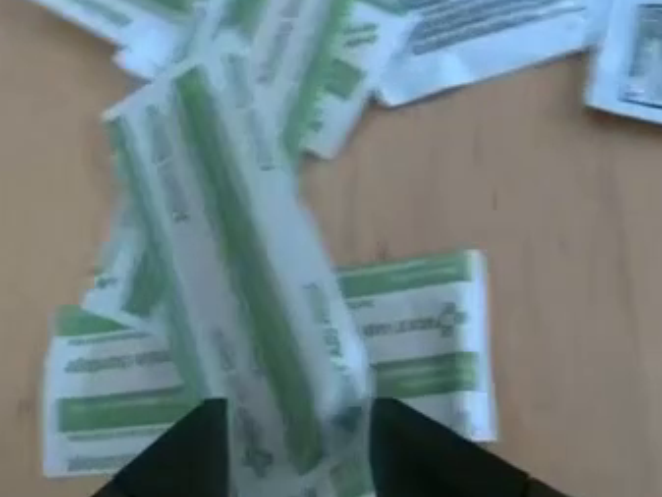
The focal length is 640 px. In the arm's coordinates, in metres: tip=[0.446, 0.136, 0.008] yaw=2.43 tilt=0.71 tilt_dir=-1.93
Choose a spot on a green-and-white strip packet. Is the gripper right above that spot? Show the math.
Green-and-white strip packet: at (268, 352)
Spot straight below the gripper: (314, 425)
Gap right in the image ≈ -0.008 m
Gap up in the image ≈ 0.014 m
Image right, in the arm's axes = (cos(yaw), sin(yaw)) = (cos(2.43), sin(2.43)) = (-0.757, 0.653)
Image up, in the arm's axes = (-sin(yaw), cos(yaw)) = (-0.653, -0.757)
Move = gap right · image right + gap up · image up = -0.008 · (-0.757, 0.653) + 0.014 · (-0.653, -0.757) = (-0.003, -0.016) m
Goal = tip + move = (0.446, 0.136) + (-0.003, -0.016) = (0.443, 0.120) m
Length of the move = √((-0.003)² + (-0.016)²) = 0.016 m
Lined up (within 0.02 m)? 0.016 < 0.02, so yes
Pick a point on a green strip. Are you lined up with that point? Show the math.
Green strip: at (224, 191)
Spot straight below the gripper: (314, 425)
Gap right in the image ≈ -0.017 m
Gap up in the image ≈ 0.049 m
Image right, in the arm's axes = (cos(yaw), sin(yaw)) = (cos(2.43), sin(2.43)) = (-0.757, 0.653)
Image up, in the arm's axes = (-sin(yaw), cos(yaw)) = (-0.653, -0.757)
Move = gap right · image right + gap up · image up = -0.017 · (-0.757, 0.653) + 0.049 · (-0.653, -0.757) = (-0.019, -0.048) m
Goal = tip + move = (0.446, 0.136) + (-0.019, -0.048) = (0.427, 0.088) m
Length of the move = √((-0.019)² + (-0.048)²) = 0.052 m
Lined up (within 0.02 m)? 0.052 ≥ 0.02, so no
